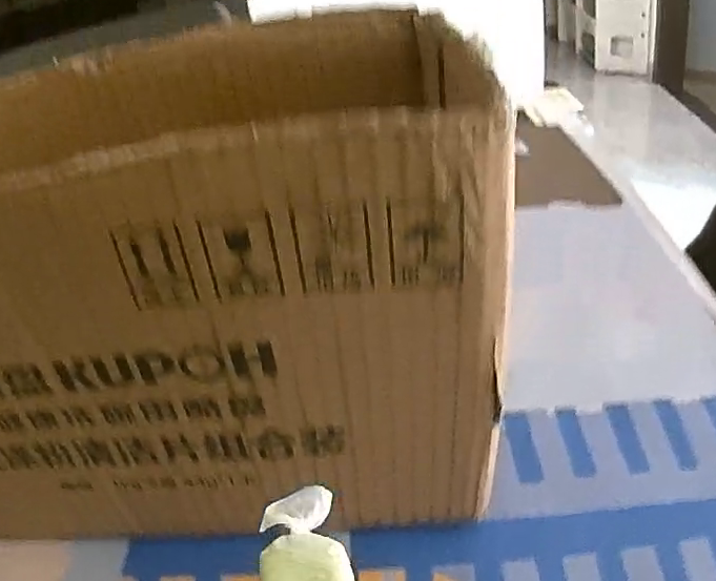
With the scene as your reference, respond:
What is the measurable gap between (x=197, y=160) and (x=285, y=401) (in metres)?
0.082

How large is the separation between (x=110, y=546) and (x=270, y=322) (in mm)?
121

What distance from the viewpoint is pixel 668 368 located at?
278 mm

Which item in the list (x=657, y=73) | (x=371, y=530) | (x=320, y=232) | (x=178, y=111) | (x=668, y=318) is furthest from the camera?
(x=657, y=73)

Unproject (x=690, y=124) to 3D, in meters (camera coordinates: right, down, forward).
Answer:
(1.505, -0.837, 2.647)

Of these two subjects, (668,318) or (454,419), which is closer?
(454,419)

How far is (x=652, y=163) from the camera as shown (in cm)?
225.9

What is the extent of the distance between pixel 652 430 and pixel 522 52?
1.236 metres

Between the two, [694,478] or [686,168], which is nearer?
[694,478]

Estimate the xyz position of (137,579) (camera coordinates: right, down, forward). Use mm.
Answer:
(-80, 103, 208)

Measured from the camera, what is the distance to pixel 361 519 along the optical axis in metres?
0.225

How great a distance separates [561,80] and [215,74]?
126.36 inches

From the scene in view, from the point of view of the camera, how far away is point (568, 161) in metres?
0.472

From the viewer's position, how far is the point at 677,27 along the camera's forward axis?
115.85 inches

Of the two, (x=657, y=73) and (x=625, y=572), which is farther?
(x=657, y=73)

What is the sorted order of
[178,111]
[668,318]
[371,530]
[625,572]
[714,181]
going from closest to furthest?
[625,572], [371,530], [178,111], [668,318], [714,181]

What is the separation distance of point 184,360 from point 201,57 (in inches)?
5.97

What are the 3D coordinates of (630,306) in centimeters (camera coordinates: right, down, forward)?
(14.1, 0.2, 31.8)

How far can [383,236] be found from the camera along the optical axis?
161 mm

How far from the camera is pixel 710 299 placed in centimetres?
31.7

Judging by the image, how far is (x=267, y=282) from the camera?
0.168m

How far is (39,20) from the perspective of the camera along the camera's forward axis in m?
2.963

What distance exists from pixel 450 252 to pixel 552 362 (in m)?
0.145
